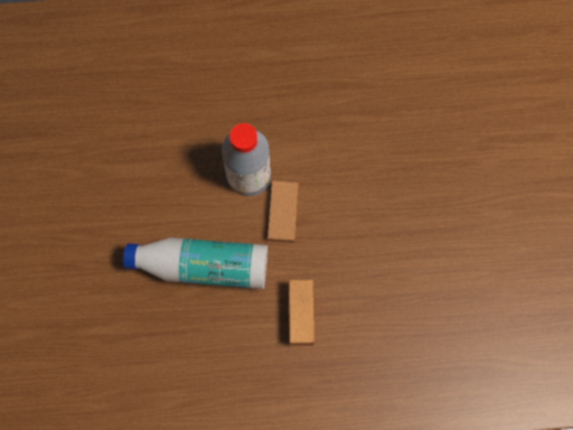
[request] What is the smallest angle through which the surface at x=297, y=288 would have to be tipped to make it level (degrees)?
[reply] 0°
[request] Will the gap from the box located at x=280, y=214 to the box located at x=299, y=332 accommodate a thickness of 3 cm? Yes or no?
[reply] Yes
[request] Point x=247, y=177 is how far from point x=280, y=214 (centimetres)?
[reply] 7 cm
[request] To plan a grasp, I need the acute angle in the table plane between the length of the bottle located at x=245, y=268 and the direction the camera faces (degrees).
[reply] 85°
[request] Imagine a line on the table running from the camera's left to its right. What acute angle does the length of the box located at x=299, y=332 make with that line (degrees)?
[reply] 89°
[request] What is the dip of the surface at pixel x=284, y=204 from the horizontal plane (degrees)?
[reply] 0°
